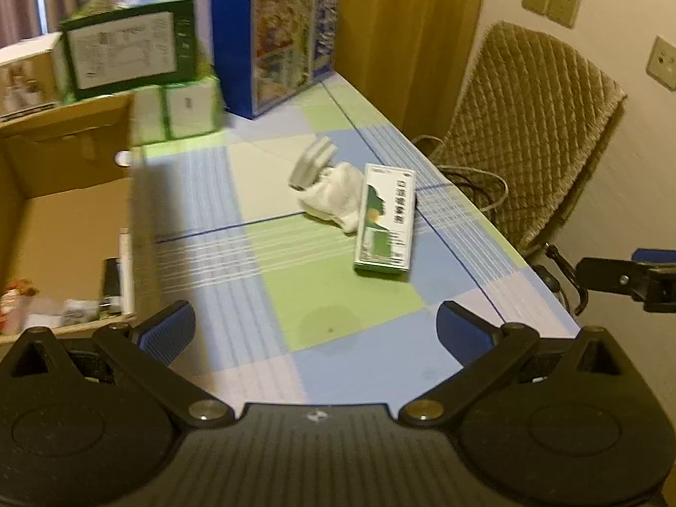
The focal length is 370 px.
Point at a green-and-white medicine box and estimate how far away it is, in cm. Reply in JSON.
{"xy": [382, 247], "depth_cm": 37.5}
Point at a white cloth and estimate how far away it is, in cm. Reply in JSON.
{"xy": [333, 197], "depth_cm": 42.3}
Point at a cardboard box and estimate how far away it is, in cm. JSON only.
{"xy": [132, 36], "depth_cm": 42.6}
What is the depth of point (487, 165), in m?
0.915
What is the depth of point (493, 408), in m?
0.056
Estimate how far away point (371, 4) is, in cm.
75.6
